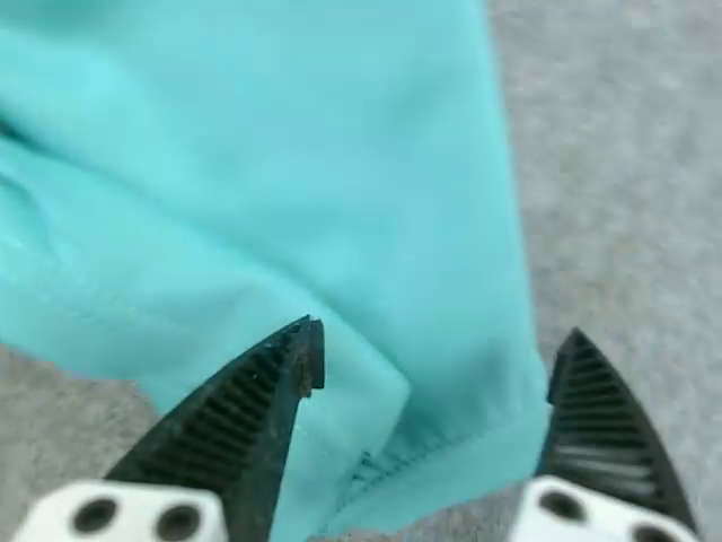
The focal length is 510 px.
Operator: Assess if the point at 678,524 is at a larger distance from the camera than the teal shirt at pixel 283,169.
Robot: no
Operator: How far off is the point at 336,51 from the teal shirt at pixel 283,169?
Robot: 3.4 centimeters
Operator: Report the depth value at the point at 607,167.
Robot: 16.1 centimeters
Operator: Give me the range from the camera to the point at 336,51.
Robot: 13.3 centimeters
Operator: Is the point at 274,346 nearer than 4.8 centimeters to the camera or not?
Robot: no
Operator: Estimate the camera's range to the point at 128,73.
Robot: 13.0 centimeters
